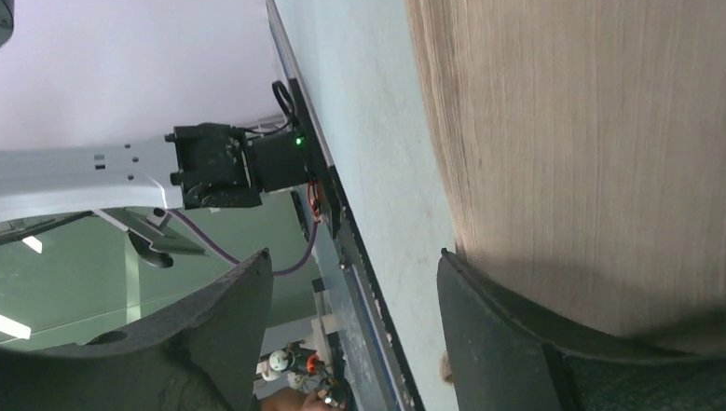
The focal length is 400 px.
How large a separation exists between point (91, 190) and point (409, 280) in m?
0.31

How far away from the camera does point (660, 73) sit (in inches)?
2.36

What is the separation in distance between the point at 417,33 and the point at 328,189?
0.893 feet

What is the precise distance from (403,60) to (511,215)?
3.12 inches

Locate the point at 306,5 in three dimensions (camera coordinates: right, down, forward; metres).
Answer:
(-0.045, -0.158, 0.317)

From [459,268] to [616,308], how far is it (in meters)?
0.05

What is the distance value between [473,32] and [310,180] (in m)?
0.36

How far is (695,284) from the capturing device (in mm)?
62

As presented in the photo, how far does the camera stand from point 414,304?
22.6 centimetres

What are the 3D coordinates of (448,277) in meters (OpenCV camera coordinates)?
(0.028, 0.023, 0.131)

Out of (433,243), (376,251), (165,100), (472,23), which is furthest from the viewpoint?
(165,100)

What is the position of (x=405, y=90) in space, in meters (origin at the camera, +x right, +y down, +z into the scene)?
(0.017, -0.046, 0.162)

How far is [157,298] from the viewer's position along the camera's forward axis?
163.6 centimetres

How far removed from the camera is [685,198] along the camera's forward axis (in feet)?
0.20

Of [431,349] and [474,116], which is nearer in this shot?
[474,116]

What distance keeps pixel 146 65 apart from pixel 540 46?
0.71 metres

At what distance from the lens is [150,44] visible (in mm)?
613

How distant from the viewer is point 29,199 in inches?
13.50

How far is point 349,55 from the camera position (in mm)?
228

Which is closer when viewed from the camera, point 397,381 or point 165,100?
point 397,381

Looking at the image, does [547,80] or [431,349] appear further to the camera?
[431,349]

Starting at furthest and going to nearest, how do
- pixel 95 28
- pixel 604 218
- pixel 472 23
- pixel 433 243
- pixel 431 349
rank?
pixel 95 28 > pixel 431 349 > pixel 433 243 > pixel 472 23 > pixel 604 218

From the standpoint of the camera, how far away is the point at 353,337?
0.54 m
